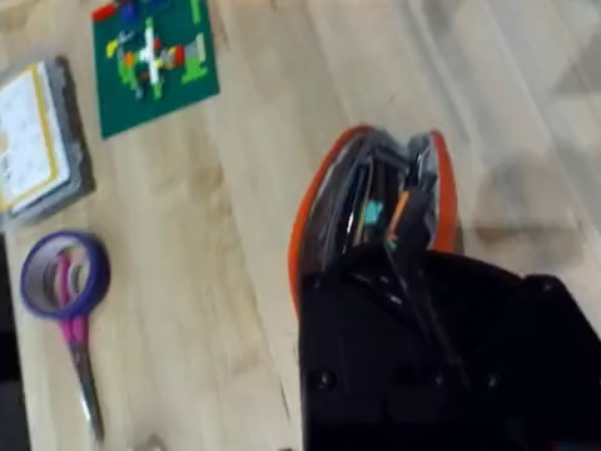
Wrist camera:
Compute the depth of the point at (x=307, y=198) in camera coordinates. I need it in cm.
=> 33.4 centimeters
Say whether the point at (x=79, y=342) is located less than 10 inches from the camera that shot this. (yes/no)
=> no
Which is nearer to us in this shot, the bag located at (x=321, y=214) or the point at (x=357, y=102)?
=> the bag located at (x=321, y=214)
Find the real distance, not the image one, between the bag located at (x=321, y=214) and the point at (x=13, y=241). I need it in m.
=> 0.435 meters
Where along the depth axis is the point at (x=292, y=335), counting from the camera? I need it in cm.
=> 41.5 centimeters
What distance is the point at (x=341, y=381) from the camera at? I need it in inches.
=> 4.9 inches
